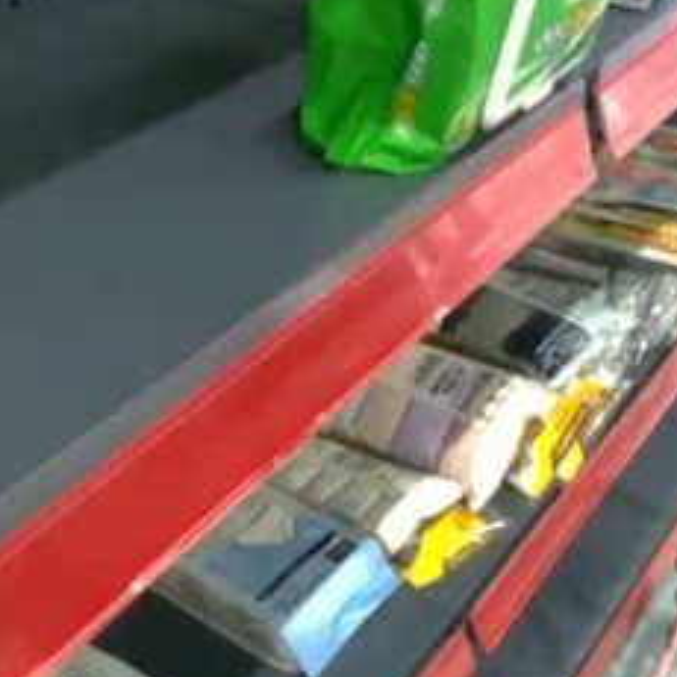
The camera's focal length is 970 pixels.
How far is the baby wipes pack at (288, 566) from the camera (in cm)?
80.8
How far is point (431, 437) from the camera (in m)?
0.86
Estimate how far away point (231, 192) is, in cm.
40.4
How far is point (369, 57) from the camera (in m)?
0.40
